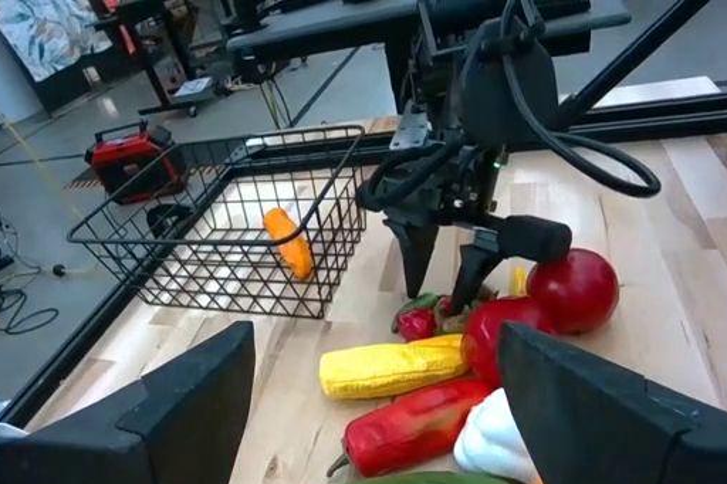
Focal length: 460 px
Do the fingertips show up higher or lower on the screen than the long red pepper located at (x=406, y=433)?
In the camera image, the fingertips appear higher than the long red pepper located at (x=406, y=433).

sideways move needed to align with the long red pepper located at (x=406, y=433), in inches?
Close to 1.5 in right.

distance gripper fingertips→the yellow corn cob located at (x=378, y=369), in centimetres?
Approximately 26.1 cm.

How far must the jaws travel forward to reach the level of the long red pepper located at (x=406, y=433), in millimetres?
About 160 mm along the axis.

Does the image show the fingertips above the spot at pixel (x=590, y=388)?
Yes.

